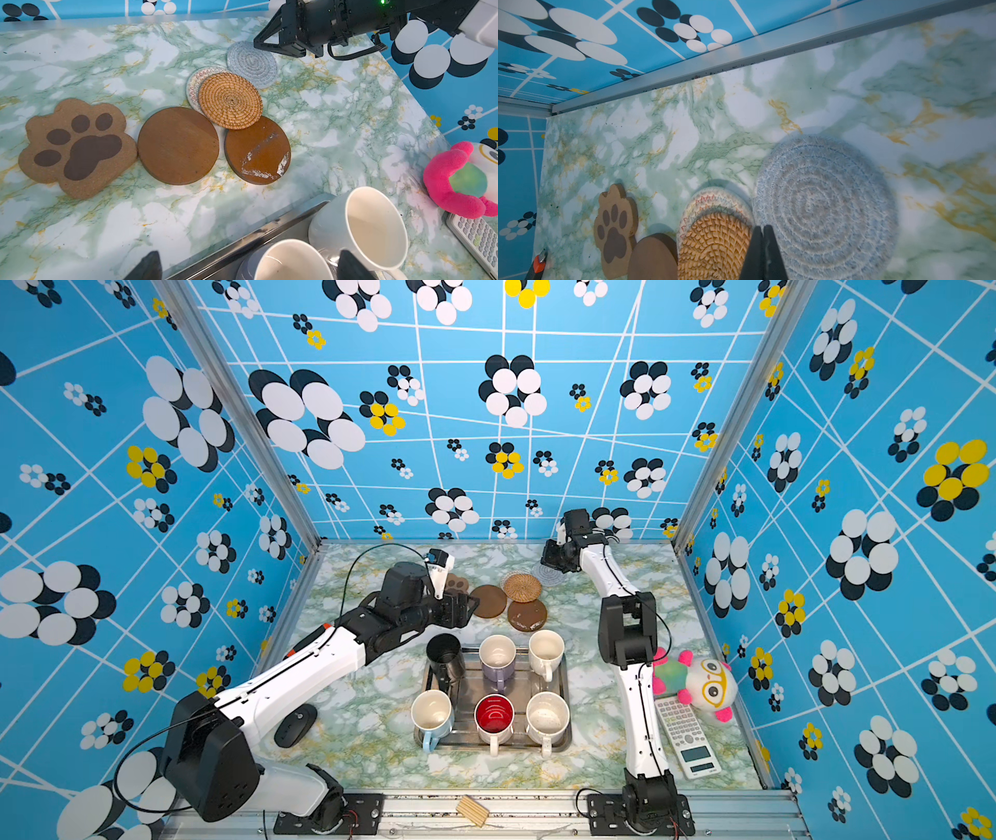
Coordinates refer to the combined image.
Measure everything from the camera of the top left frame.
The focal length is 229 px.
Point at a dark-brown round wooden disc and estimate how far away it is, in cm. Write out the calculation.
Pixel: (178, 145)
Endpoints: (141, 127), (214, 164)
Apparent span = sqrt((214 - 141)^2 + (164 - 127)^2) = 82 px
True span ≈ 11.0 cm
Distance from the camera = focal length * true span / apparent span = 229 * 11.0 / 82 = 30.7 cm
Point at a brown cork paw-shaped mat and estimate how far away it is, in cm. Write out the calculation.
Pixel: (78, 148)
Endpoints: (54, 109), (99, 191)
Apparent span = sqrt((99 - 54)^2 + (191 - 109)^2) = 94 px
True span ≈ 11.9 cm
Distance from the camera = focal length * true span / apparent span = 229 * 11.9 / 94 = 29.0 cm
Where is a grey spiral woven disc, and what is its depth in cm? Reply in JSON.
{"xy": [252, 63], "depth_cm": 44.7}
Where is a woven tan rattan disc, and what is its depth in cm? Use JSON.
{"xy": [231, 99], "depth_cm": 38.1}
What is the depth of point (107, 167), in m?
0.280
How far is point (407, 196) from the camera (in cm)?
42.4
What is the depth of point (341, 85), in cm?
50.6
